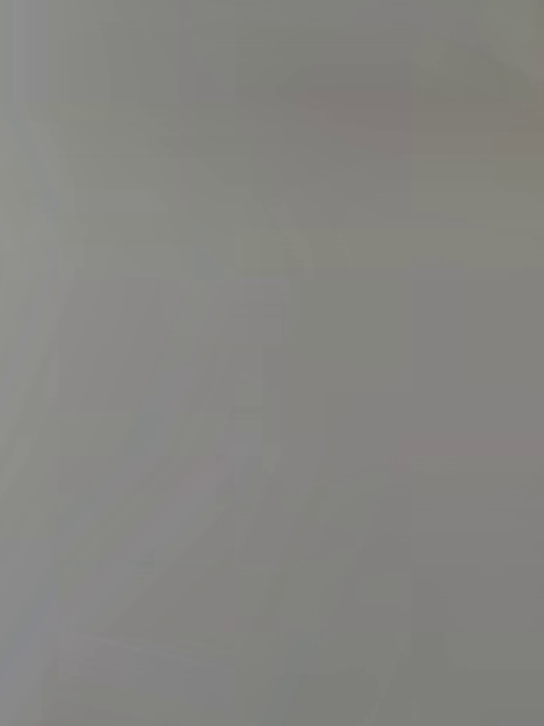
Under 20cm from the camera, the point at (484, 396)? no
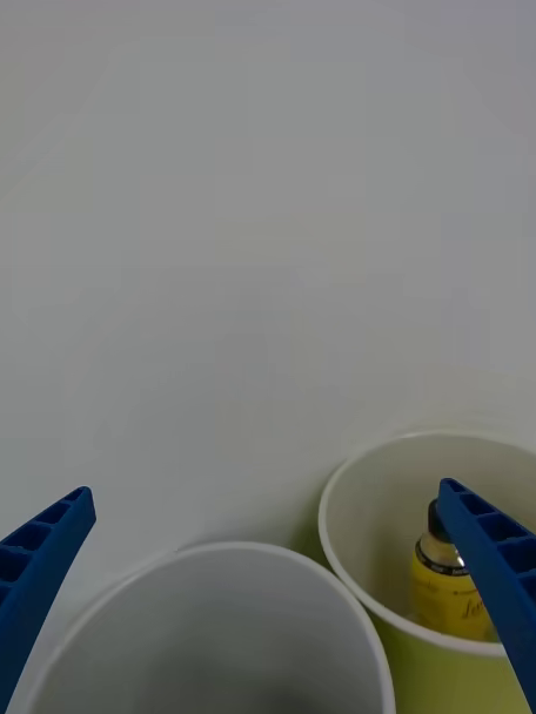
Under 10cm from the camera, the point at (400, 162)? no
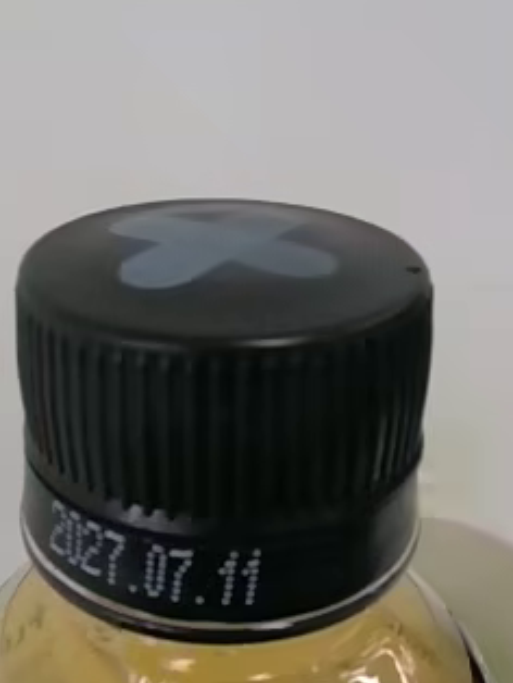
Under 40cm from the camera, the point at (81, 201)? yes
